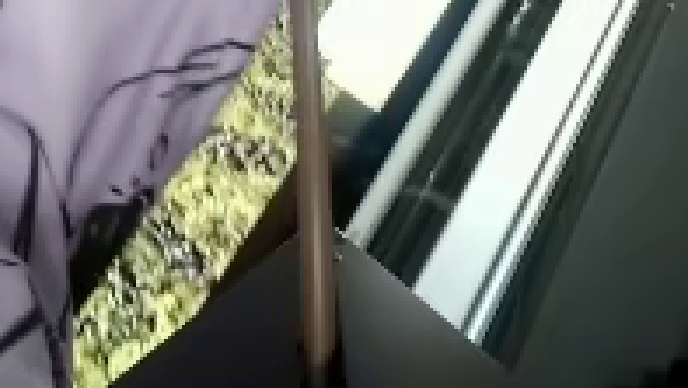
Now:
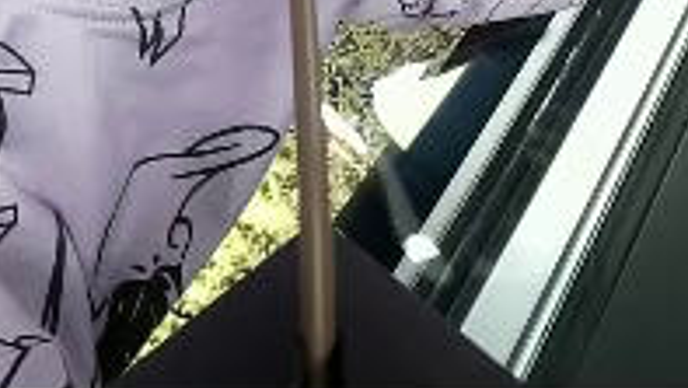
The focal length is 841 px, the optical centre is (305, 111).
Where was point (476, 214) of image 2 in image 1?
[458, 120]
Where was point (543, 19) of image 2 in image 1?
out of view
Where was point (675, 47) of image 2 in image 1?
out of view
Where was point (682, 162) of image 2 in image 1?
[664, 54]
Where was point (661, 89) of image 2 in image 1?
out of view
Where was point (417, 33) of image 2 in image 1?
out of view
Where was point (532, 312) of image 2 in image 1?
[517, 212]
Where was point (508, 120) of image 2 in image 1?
[486, 24]
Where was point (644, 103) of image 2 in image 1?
out of view
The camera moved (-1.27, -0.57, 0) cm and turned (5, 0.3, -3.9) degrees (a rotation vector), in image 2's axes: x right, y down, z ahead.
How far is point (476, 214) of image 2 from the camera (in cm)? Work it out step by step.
In image 1: (458, 120)
Lens distortion: small
Without the rotation = (458, 120) rotated by (-5, -0.3, 3.9) degrees = (451, 204)
Disparity in x = 451 - 476 = -25 px
Pixels from centre = 451 - 305 = 146 px
Depth = (focal length * move right - pixels from centre * move ahead) / disparity = (841 * (-1.27) - 146 * 0) / (-25) = (-1068.07 - 0) / (-25) = -1068.07 / (-25) = 42.7 cm
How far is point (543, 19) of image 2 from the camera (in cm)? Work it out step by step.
In image 1: out of view, so can't triangulate
Depth ~ 48.4 cm
